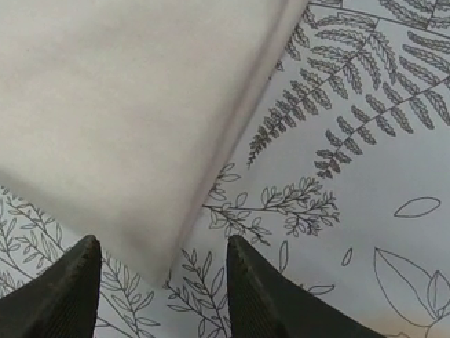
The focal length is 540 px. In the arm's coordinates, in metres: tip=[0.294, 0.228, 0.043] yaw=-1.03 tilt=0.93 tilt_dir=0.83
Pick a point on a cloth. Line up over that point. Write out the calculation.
Cloth: pixel (73, 10)
Spot straight below the gripper: (197, 237)
Error right in the picture ~ -0.032 m
Error up in the picture ~ 0.071 m
Picture right, in the arm's axes = (cos(yaw), sin(yaw)) = (cos(-1.03), sin(-1.03)) = (0.515, -0.857)
Picture up, in the arm's axes = (-sin(yaw), cos(yaw)) = (0.857, 0.515)
Move = error right * picture right + error up * picture up = -0.032 * (0.515, -0.857) + 0.071 * (0.857, 0.515) = (0.044, 0.064) m
Goal = tip + move = (0.294, 0.228) + (0.044, 0.064) = (0.338, 0.292) m
Distance to move = sqrt(0.044**2 + 0.064**2) = 0.078 m
Lined up before the move (within 0.02 m)? 0.078 >= 0.02, so no
